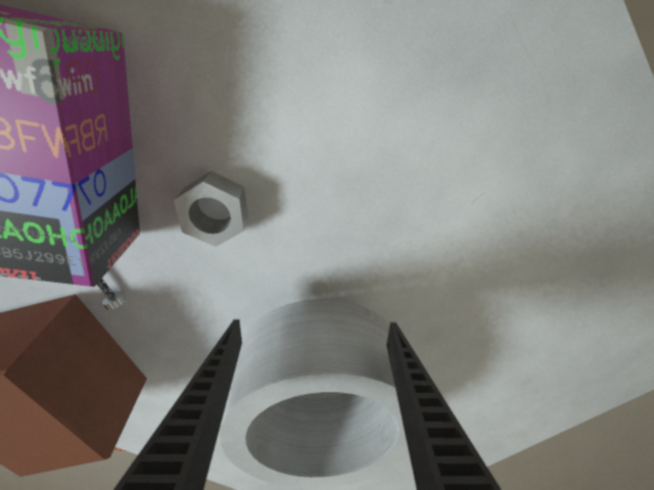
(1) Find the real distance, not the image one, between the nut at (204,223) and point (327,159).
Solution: 60 mm
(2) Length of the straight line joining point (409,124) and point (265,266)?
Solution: 94 mm
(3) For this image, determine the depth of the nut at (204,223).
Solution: 146 mm
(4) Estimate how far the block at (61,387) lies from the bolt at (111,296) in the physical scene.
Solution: 43 mm
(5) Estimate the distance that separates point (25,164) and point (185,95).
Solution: 56 mm
